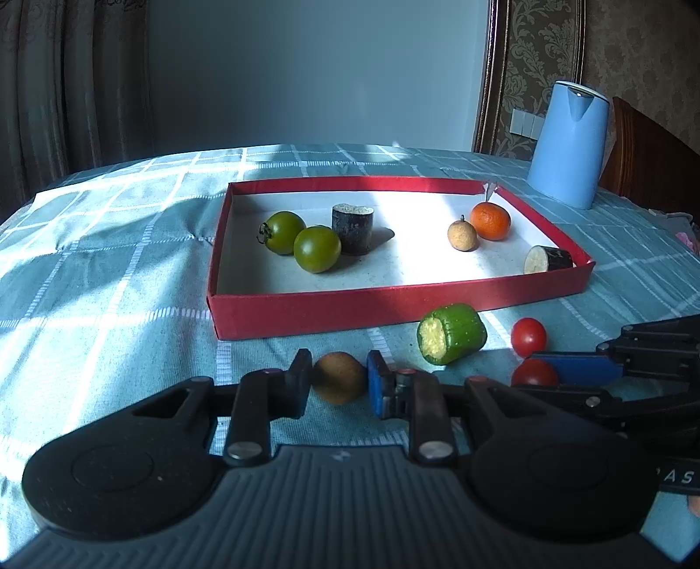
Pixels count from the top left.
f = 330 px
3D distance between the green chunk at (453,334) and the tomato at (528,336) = 5.7 cm
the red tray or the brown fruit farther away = the red tray
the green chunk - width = 4.0 cm
